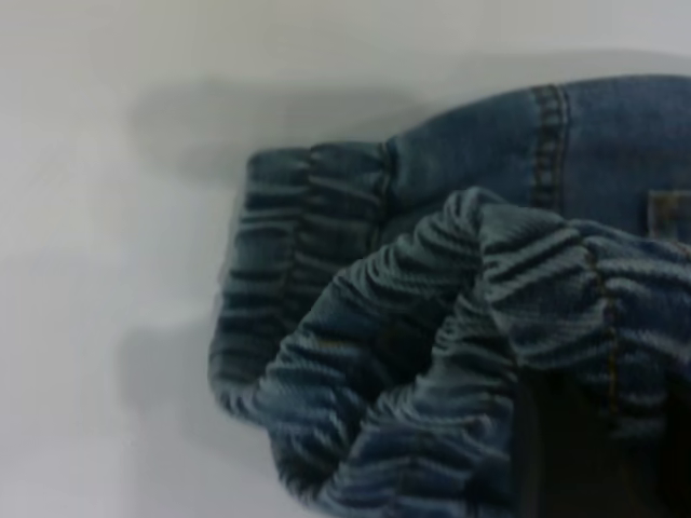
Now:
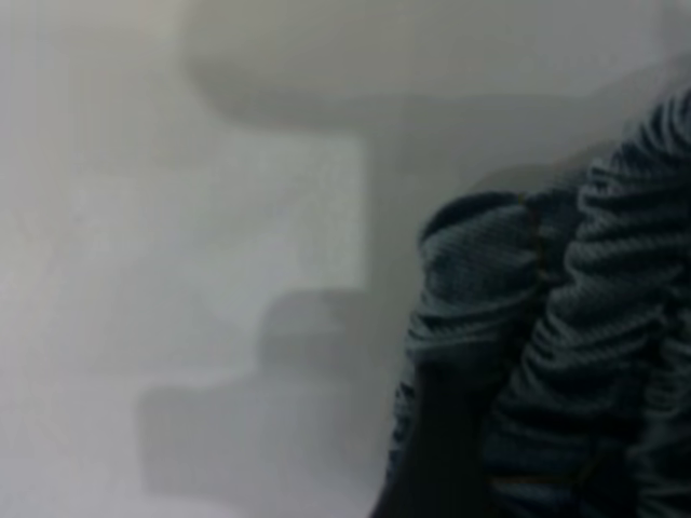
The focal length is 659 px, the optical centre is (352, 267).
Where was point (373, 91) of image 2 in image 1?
[263, 143]
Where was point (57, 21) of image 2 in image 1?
[60, 71]
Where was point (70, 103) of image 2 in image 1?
[60, 124]
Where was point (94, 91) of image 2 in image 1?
[78, 118]
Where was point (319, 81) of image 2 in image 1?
[229, 133]
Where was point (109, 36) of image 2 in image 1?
[94, 85]
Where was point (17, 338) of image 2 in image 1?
out of view
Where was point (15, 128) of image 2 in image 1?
[19, 135]
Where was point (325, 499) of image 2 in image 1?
[199, 416]
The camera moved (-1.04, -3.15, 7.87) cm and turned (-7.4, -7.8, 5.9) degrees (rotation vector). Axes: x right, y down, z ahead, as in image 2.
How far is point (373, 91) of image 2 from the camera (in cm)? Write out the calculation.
In image 1: (263, 143)
Lens distortion: small
With the camera's turn undone = (263, 143) rotated by (7.4, 7.8, -5.9) degrees = (335, 60)
Parallax in x = 335 − 373 = -38 px
Pixels from centre = 335 − 352 = -17 px
Depth = (focal length × move right − pixels from centre × move ahead) ÷ parallax = (659 × (-1.04) − (-17) × 7.87) ÷ (-38) = (-685.36 − (-133.79)) ÷ (-38) = -551.57 ÷ (-38) = 14.5 cm
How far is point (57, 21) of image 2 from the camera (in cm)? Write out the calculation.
In image 1: (60, 71)
Lens distortion: small
With the camera's turn undone = (60, 71) rotated by (7.4, 7.8, -5.9) degrees = (129, 14)
Parallax in x = 129 − 57 = 72 px
Pixels from centre = 129 − 352 = -223 px
Depth = (focal length × move right − pixels from centre × move ahead) ÷ parallax = (659 × (-1.04) − (-223) × 7.87) ÷ 72 = (-685.36 − (-1755.01)) ÷ 72 = 1069.65 ÷ 72 = 14.9 cm
